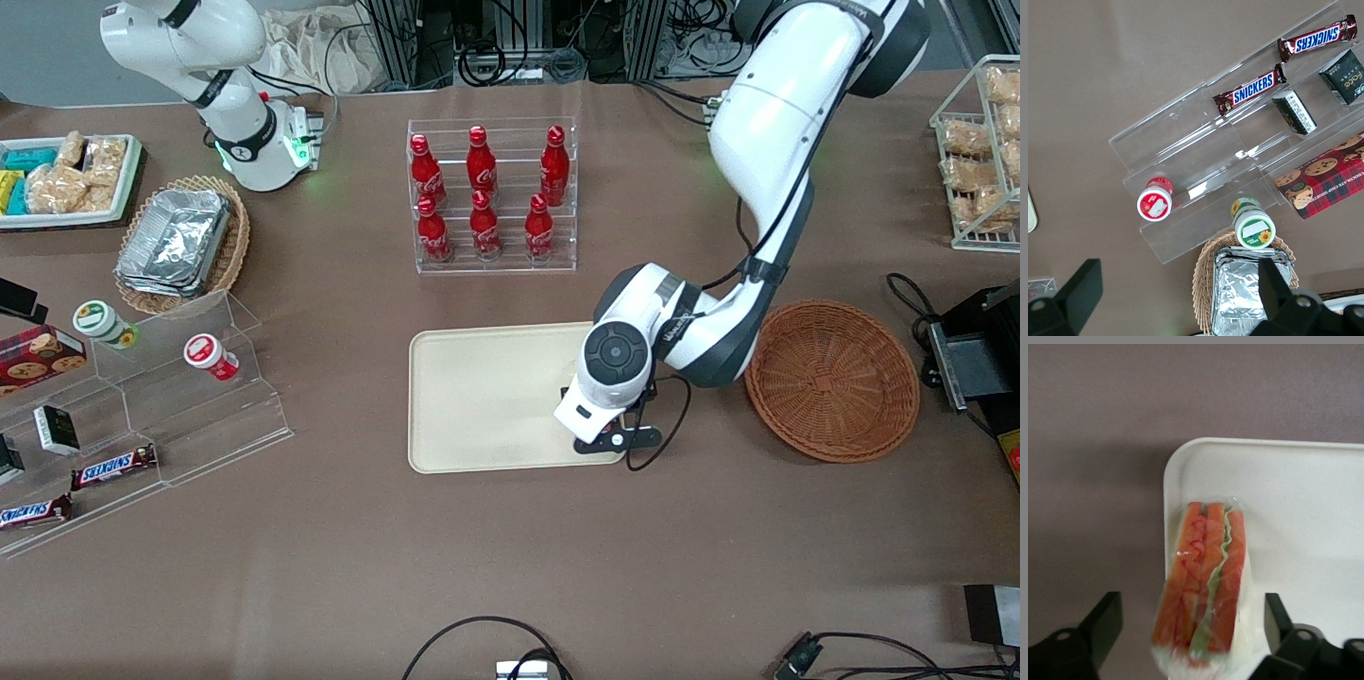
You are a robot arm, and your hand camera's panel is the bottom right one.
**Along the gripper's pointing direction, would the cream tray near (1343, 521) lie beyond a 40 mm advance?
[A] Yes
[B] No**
[A] Yes

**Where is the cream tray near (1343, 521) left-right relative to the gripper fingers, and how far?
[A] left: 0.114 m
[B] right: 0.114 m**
[B] right: 0.114 m

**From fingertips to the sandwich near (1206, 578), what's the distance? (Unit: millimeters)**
14 mm

